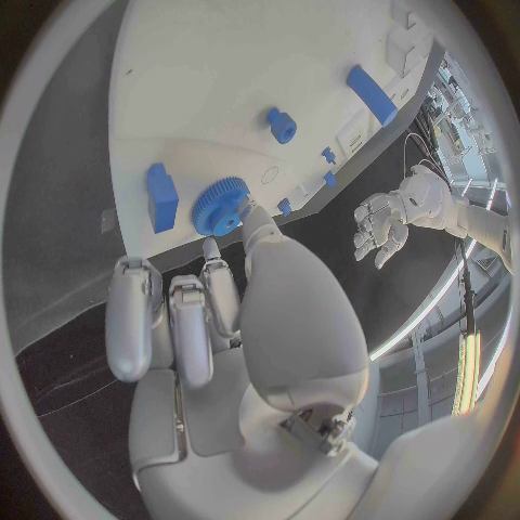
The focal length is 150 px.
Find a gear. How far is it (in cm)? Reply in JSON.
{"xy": [221, 205], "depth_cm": 12.2}
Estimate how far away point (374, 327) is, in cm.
89.7
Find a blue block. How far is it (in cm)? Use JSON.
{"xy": [160, 197], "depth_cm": 6.1}
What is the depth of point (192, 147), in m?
0.072
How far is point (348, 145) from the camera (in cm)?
18.1
